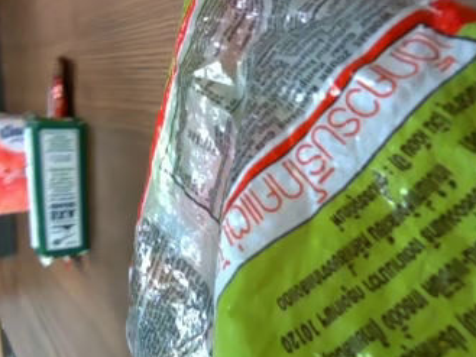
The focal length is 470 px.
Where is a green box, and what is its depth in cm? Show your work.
Location: (55, 136)
Opposite edges: (54, 121), (60, 256)
Span in pixels = sqrt((60 - 54)^2 + (256 - 121)^2) = 135 px
Real span: about 9.2 cm
Distance = focal length * real span / span in pixels = 470 * 9.2 / 135 = 32.0 cm
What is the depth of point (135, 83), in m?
0.229
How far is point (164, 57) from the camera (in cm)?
20.2
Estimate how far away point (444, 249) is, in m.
0.065
